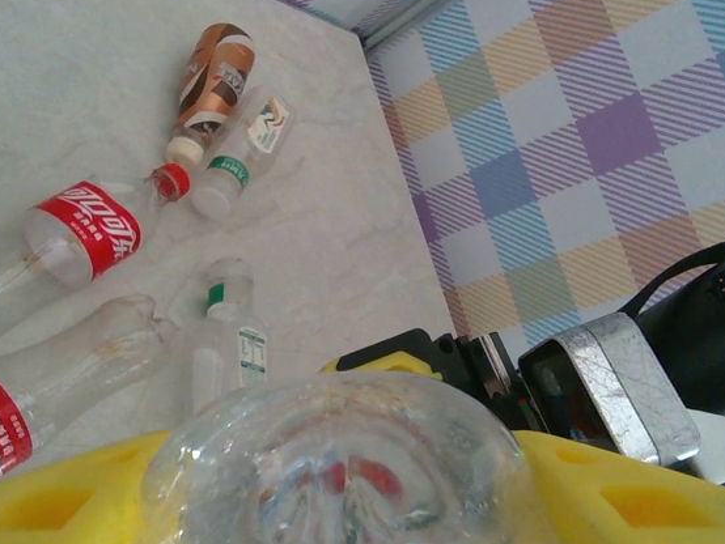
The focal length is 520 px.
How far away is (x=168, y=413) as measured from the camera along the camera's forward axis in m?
0.404

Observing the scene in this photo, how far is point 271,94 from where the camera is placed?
0.538 meters

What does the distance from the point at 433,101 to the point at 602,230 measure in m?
0.347

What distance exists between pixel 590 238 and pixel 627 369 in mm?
665

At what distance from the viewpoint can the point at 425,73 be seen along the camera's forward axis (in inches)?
34.67

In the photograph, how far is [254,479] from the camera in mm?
76

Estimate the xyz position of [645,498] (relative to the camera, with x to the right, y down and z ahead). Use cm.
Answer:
(3.9, 3.1, 7.3)

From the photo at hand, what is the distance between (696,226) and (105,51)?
0.727 m

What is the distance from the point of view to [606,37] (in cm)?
72.1

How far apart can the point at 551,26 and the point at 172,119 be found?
1.888ft

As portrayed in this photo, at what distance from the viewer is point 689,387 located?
0.668 feet

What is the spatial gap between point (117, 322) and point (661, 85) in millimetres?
719

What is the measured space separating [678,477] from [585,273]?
751 mm

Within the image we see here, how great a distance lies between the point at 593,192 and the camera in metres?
0.750

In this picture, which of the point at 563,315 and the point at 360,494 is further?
the point at 563,315

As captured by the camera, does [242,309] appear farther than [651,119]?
No

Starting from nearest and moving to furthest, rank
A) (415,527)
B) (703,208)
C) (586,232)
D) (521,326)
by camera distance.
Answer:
(415,527), (703,208), (586,232), (521,326)

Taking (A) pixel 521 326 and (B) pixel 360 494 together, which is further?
(A) pixel 521 326

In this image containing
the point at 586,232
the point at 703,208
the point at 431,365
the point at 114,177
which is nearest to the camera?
the point at 431,365

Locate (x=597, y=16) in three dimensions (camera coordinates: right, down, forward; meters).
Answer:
(0.329, -0.359, 0.724)

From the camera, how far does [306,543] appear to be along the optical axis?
0.072 metres

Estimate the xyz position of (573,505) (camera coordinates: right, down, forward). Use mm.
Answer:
(27, 30, 67)

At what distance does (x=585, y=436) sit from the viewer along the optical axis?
0.158 metres
